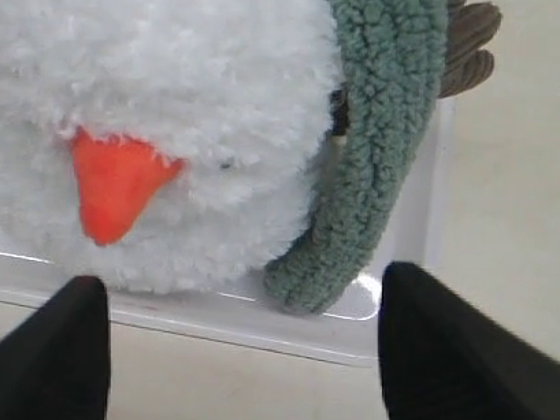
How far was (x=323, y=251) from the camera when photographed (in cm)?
23.7

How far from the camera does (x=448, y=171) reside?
1.133ft

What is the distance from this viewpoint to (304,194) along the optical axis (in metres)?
0.219

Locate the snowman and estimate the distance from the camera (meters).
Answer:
[144, 40], 0.149 meters

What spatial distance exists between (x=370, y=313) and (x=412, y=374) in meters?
0.229

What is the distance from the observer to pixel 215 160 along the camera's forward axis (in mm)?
169

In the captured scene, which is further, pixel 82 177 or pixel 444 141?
pixel 444 141

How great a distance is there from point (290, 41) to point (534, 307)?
0.740 feet

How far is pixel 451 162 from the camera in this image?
13.65 inches

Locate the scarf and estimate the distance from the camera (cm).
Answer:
(377, 66), 18.9 cm

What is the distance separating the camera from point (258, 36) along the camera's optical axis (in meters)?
0.160

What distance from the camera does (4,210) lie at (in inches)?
9.09

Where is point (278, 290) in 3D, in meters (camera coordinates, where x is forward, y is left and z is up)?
(0.269, 0.001, -0.032)

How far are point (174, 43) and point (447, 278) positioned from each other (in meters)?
0.222

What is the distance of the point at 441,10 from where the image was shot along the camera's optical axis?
19.1 cm

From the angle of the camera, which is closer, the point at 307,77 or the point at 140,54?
the point at 140,54

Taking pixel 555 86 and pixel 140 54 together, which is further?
pixel 555 86

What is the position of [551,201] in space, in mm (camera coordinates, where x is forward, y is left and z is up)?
(350, -133, 5)

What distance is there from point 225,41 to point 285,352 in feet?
0.636
